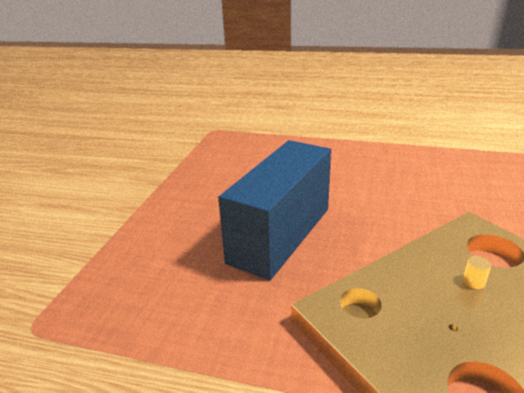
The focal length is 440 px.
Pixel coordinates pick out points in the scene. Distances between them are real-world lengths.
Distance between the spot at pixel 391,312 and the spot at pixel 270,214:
9 cm
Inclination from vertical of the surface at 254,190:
90°
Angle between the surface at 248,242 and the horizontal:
90°
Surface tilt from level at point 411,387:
0°
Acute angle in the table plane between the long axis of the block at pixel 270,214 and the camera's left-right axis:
60°
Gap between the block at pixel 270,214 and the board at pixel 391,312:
4 cm
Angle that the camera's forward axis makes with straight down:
59°
